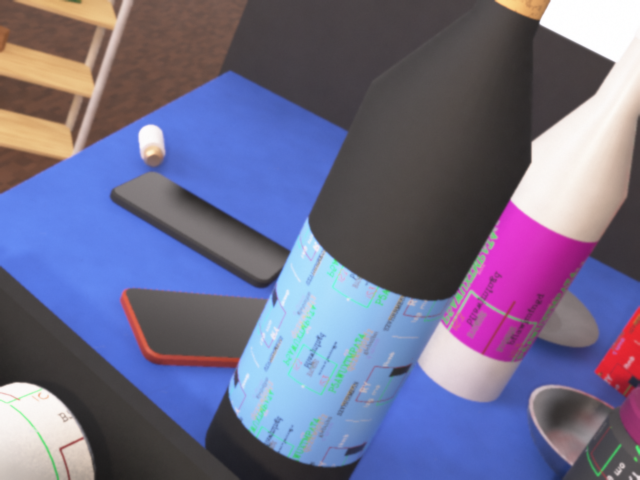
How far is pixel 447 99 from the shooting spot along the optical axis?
42.8cm

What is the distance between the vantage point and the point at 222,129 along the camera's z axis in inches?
37.97

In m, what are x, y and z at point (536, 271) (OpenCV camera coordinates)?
(0.152, 0.022, 0.663)

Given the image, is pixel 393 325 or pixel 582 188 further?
pixel 582 188

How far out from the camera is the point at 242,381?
520 millimetres

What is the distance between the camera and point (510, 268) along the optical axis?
2.192 feet

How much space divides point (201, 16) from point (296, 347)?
307.4cm

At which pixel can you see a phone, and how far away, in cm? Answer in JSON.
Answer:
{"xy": [203, 228], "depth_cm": 75.3}

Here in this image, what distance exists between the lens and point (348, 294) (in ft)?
1.525

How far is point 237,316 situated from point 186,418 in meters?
0.116

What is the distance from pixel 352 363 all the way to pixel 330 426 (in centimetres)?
4.2

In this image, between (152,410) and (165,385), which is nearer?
(152,410)

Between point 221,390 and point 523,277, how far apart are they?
8.93 inches

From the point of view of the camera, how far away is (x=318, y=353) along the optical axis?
0.481m

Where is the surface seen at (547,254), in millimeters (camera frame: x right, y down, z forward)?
(158, 10, 657)

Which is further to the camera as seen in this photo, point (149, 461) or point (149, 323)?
point (149, 323)

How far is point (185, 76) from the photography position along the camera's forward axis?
2826mm

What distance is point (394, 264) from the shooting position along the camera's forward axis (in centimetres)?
45.3
